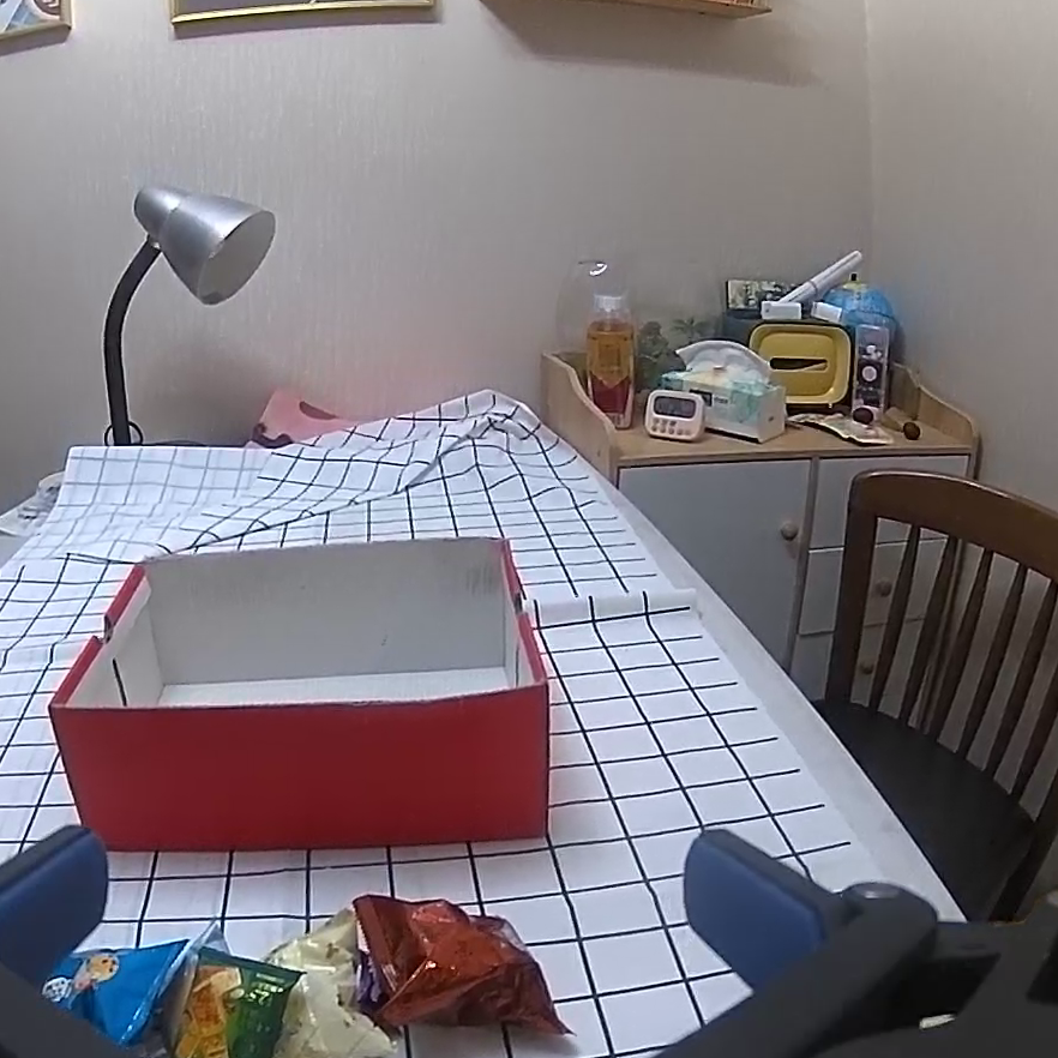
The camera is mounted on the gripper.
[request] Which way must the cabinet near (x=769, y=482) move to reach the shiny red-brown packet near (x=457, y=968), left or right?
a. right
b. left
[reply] b
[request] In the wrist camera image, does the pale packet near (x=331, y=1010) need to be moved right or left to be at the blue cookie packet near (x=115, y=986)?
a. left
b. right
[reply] a
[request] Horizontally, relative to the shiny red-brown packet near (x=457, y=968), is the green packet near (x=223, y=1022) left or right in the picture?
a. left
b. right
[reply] a
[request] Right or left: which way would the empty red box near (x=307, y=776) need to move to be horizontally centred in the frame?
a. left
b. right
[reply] b
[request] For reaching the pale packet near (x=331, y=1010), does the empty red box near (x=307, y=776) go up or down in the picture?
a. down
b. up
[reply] a
